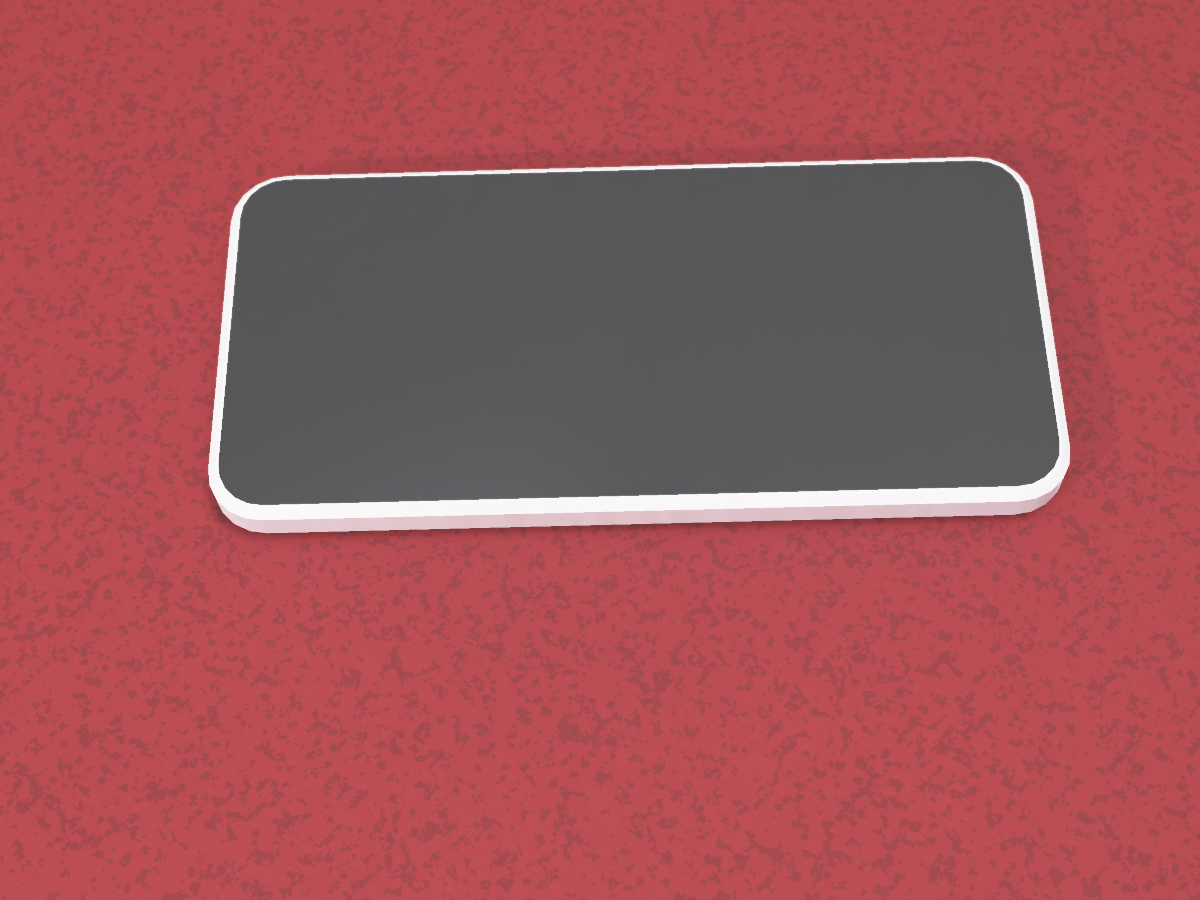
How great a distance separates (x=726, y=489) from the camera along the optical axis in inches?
11.84

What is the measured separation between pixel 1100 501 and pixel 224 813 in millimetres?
150

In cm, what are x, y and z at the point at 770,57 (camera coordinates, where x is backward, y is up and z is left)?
(-35.2, 7.5, -3.2)

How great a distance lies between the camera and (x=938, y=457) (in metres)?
0.30

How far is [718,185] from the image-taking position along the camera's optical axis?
329 millimetres

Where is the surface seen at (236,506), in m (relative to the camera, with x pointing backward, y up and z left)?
(-0.302, -0.009, 0.059)

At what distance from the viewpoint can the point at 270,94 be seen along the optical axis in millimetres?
351

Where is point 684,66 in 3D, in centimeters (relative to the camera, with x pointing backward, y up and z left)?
(-35.2, 7.3, -1.6)

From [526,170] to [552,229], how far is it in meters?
0.01

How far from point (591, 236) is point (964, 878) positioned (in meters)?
0.12

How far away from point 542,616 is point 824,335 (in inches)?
2.66

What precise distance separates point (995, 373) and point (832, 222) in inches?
1.57

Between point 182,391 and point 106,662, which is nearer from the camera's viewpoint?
point 106,662

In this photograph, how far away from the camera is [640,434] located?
1.004ft

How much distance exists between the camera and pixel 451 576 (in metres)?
0.30

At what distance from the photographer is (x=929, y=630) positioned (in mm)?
297

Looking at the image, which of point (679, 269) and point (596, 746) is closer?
point (596, 746)

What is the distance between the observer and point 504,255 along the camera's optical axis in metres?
0.32

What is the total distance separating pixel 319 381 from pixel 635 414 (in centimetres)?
5.4

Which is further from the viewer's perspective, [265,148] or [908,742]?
[265,148]

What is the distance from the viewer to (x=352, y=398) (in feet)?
1.02

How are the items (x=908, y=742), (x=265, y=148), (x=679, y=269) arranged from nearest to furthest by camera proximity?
1. (x=908, y=742)
2. (x=679, y=269)
3. (x=265, y=148)

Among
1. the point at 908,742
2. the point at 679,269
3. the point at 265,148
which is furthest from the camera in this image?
the point at 265,148
